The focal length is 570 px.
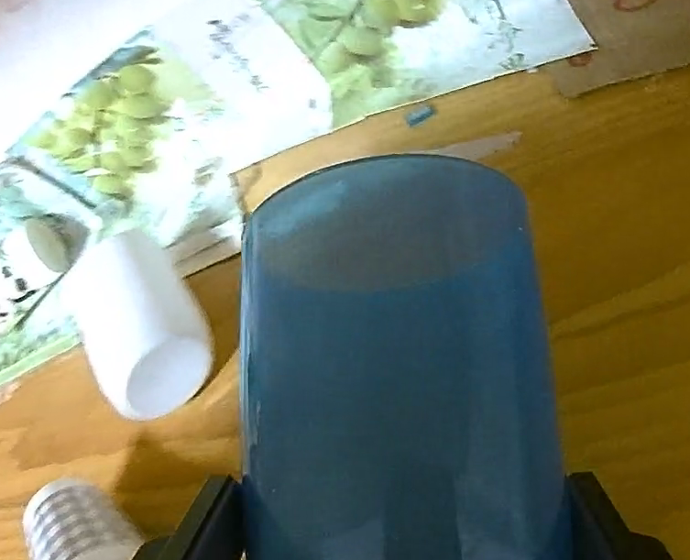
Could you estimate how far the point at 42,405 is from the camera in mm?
362

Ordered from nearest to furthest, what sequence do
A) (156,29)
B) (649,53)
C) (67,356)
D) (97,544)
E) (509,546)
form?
(509,546) < (97,544) < (649,53) < (156,29) < (67,356)

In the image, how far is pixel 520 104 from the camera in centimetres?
26.4

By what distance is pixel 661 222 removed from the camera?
20.1 cm

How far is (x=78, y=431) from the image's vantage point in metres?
0.33

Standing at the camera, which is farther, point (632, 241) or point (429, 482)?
point (632, 241)

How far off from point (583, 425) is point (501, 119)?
0.15 meters

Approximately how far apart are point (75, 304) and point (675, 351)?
295mm

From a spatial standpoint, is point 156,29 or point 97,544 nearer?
point 97,544

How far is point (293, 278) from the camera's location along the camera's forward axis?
4.16 inches

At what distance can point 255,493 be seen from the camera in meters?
0.10

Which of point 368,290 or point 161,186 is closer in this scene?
point 368,290

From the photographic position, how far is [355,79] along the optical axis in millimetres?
329

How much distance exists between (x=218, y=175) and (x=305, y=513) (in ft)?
0.98

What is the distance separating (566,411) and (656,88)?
16.0cm

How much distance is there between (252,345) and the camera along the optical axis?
0.361 ft

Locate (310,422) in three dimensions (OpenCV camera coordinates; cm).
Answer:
(-0.6, 2.4, 9.5)

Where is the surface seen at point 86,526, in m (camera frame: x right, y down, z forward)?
(-0.118, 0.105, 0.216)

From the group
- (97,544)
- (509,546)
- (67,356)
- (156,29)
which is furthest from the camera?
(67,356)

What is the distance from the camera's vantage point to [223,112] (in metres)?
0.35

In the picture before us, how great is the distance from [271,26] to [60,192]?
0.684ft

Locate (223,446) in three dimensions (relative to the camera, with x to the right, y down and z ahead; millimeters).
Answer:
(-59, 78, 259)
